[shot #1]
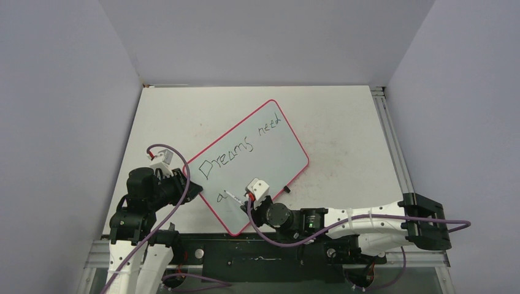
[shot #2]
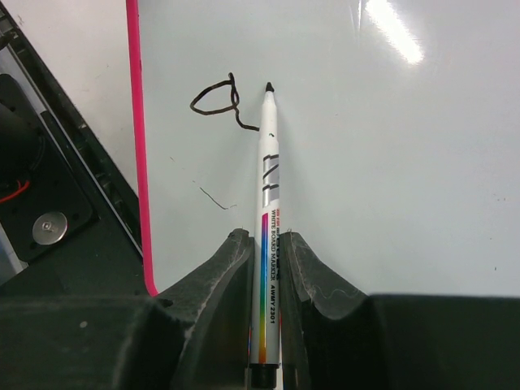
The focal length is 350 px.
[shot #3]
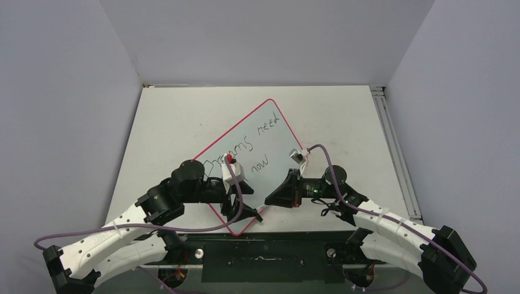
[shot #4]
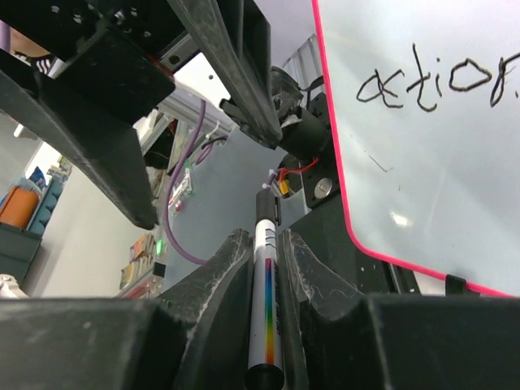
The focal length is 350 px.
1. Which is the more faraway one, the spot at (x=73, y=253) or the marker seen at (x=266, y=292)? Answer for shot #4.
The spot at (x=73, y=253)
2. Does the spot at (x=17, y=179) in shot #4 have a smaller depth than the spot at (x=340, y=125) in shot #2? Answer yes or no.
No
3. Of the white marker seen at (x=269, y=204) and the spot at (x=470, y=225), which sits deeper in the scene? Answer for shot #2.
The spot at (x=470, y=225)
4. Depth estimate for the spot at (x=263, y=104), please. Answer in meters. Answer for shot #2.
0.171 m
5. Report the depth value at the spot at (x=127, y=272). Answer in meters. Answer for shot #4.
2.302 m
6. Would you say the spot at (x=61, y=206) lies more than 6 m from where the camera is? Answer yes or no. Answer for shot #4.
No
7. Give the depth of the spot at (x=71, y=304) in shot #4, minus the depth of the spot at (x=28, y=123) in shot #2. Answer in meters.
-0.295 m
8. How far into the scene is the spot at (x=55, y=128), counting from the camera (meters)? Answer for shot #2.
0.344 m
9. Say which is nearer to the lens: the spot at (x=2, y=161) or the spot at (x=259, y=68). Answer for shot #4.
The spot at (x=259, y=68)
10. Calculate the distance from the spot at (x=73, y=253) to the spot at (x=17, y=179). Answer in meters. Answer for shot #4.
0.692 m
